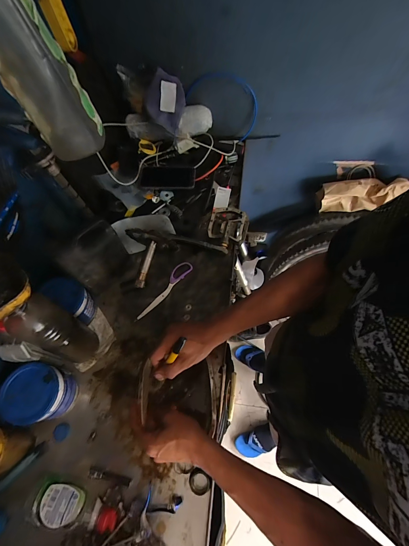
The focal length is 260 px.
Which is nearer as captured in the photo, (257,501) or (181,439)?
(257,501)

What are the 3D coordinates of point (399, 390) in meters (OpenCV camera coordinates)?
(0.173, 0.104, 0.229)

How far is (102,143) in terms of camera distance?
0.928 ft

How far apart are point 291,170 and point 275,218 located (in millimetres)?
272

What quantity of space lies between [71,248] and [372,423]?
0.537 m

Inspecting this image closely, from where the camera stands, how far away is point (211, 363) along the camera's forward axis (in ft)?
1.823

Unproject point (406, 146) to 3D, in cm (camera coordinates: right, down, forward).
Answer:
(63.4, -39.7, 81.0)

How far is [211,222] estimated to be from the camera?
2.286 ft

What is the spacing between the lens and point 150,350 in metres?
0.622

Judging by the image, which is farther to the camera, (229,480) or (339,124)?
(339,124)

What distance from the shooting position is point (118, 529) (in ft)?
1.488

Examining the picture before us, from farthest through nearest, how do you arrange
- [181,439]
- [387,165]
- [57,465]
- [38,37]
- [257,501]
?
[387,165] → [57,465] → [181,439] → [257,501] → [38,37]

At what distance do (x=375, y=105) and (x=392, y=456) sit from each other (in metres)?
0.881

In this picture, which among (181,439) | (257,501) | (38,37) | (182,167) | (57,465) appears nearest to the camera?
(38,37)

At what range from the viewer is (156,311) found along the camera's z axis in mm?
628

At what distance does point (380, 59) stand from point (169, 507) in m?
1.084

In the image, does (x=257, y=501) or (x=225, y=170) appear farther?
(x=225, y=170)

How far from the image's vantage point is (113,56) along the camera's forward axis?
2.240ft

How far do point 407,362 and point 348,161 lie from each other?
874 mm

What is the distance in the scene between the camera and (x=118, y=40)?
63.5cm

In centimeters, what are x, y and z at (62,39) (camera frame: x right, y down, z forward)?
(-31.4, -51.6, 57.2)

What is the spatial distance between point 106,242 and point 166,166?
1.072 ft

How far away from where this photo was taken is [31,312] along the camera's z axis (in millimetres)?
402
